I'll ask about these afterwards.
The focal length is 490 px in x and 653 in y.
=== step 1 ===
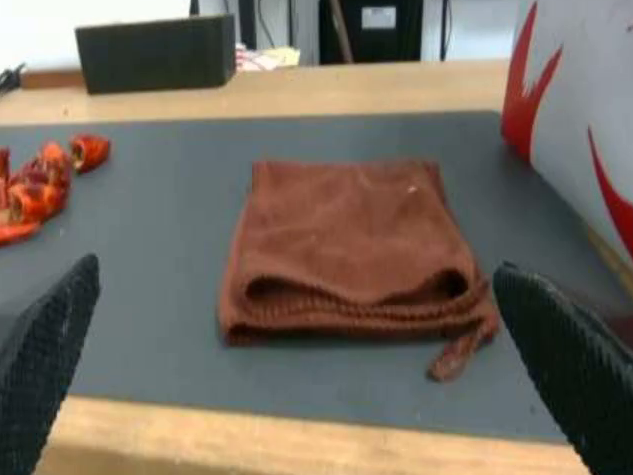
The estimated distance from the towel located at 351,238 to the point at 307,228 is 0.03 metres.
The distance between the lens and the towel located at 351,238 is 0.30 metres.
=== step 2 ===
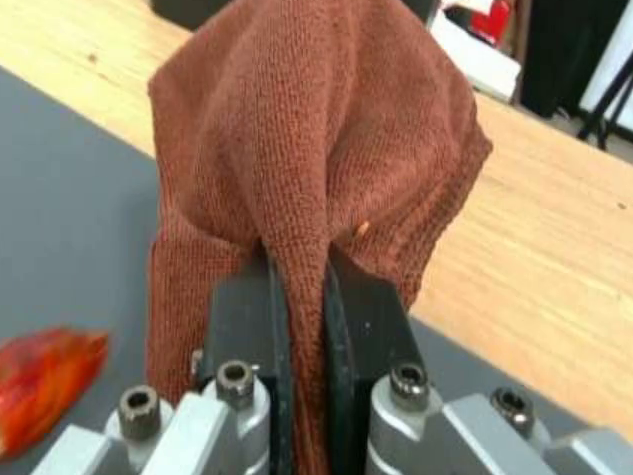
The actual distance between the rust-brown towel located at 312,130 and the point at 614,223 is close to 0.32 metres.
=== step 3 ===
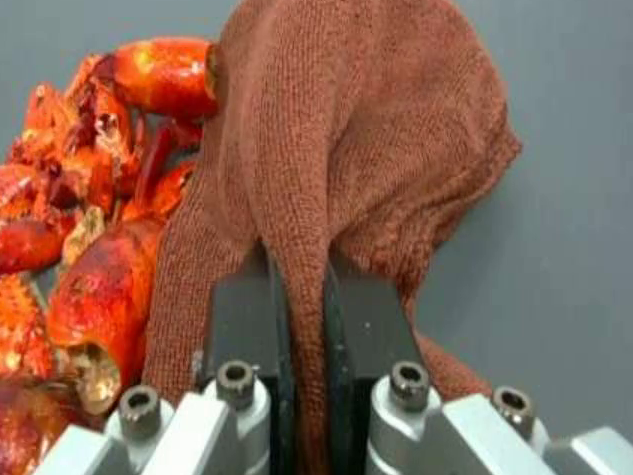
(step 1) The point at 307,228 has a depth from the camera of 0.31 metres.
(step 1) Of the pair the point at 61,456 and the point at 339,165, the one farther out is the point at 339,165.
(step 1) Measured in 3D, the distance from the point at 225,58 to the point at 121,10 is 0.25 metres.
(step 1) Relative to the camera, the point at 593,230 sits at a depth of 0.32 metres.
